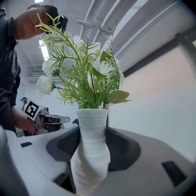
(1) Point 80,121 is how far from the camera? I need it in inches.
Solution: It's about 3.4 inches away.
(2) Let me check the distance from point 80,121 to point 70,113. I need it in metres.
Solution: Looks like 2.881 metres.
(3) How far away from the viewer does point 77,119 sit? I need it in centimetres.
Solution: Its depth is about 219.7 centimetres.
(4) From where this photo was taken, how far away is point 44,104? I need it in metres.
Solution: Roughly 2.130 metres.
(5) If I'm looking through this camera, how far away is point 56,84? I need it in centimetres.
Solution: Depth: 257.2 centimetres.
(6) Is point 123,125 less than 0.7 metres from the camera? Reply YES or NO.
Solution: NO
